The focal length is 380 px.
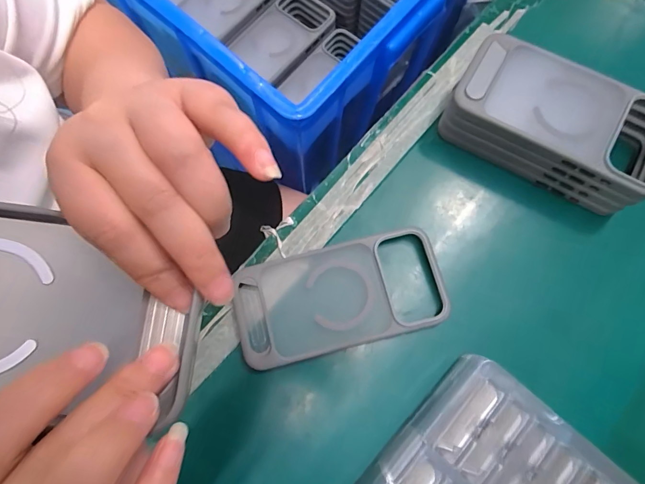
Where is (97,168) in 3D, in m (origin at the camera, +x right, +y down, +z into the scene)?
(-0.083, -0.027, 0.139)

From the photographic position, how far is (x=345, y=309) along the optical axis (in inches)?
12.00

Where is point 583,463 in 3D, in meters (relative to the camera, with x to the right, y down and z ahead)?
(0.168, 0.143, 0.250)

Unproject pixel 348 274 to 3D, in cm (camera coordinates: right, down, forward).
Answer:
(2.1, 2.6, 30.9)

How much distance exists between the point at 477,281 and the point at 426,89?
0.187 meters

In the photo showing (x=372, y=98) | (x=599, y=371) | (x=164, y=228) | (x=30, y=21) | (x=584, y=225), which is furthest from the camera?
(x=372, y=98)

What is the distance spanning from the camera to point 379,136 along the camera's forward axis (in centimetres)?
35.4

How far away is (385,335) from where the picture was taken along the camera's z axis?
29.9 cm

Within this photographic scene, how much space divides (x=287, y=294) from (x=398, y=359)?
0.102 m

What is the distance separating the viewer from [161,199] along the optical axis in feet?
0.436

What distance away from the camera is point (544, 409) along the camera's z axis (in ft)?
0.851

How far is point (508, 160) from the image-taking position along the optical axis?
0.330m

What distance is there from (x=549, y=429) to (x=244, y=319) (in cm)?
22.5

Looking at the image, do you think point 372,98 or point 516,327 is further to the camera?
point 372,98

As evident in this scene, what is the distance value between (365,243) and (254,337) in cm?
11.7

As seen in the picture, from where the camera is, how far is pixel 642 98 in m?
0.300

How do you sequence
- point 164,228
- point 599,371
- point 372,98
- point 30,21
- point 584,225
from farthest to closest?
point 372,98 → point 584,225 → point 599,371 → point 30,21 → point 164,228

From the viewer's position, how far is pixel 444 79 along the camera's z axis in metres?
0.369

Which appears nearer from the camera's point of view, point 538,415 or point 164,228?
point 164,228

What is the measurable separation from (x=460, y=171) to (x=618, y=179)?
0.369ft

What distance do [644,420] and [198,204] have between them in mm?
345

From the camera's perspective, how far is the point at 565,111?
11.79 inches
